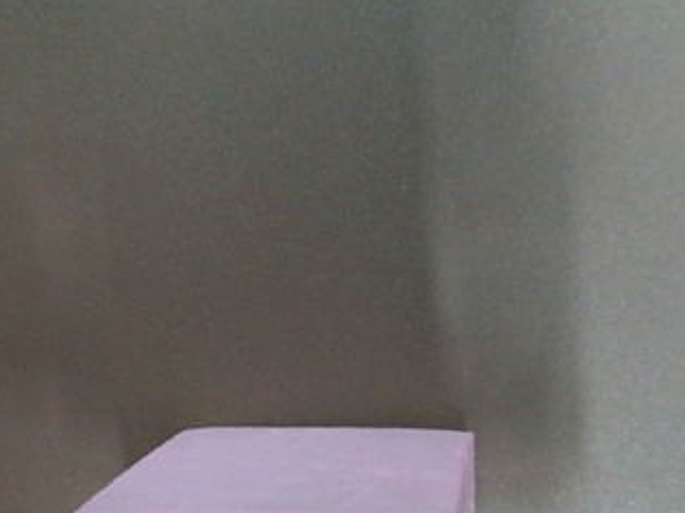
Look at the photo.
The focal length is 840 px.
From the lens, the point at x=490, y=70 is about 186 mm away.
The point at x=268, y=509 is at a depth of 125 mm.
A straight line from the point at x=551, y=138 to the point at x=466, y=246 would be 30 mm long.
